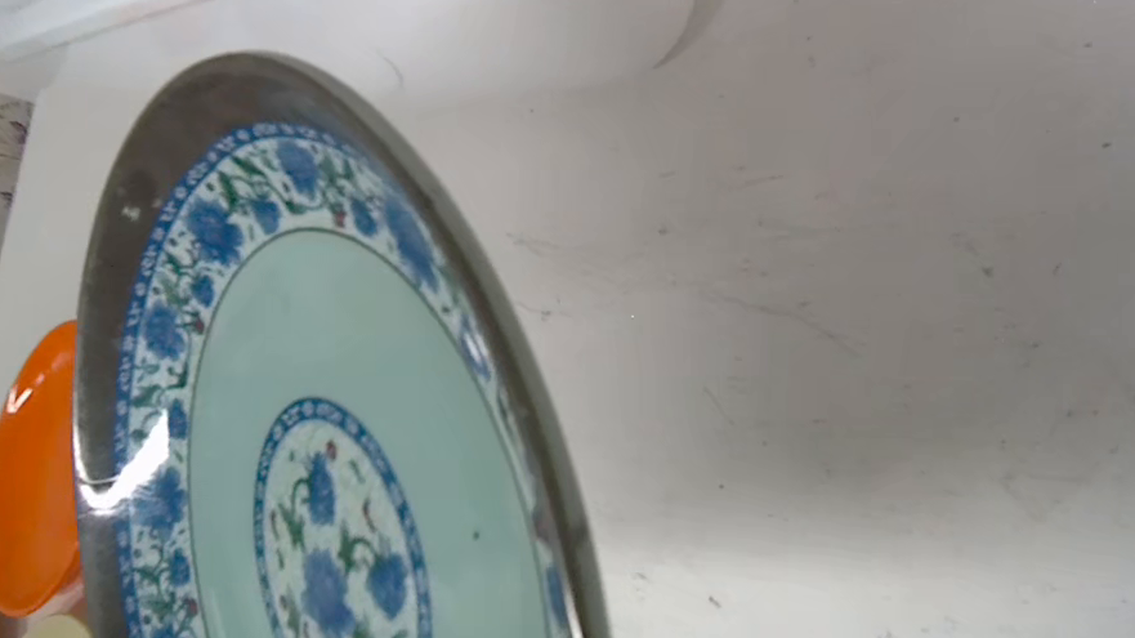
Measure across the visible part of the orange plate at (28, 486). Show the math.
Real size ≈ 14.1 cm
Opposite edges: (26, 361), (30, 613)
Apparent size = √((30 − 26)² + (613 − 361)²) = 252 px
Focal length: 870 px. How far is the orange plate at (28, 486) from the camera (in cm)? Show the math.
Depth = focal length × real size / apparent size = 870 × 14.1 / 252 = 48.7 cm
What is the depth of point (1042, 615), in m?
0.20
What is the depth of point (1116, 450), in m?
0.20
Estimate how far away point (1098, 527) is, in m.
0.20
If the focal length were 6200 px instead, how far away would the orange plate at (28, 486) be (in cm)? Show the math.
Depth = focal length × real size / apparent size = 6200 × 14.1 / 252 = 346.9 cm
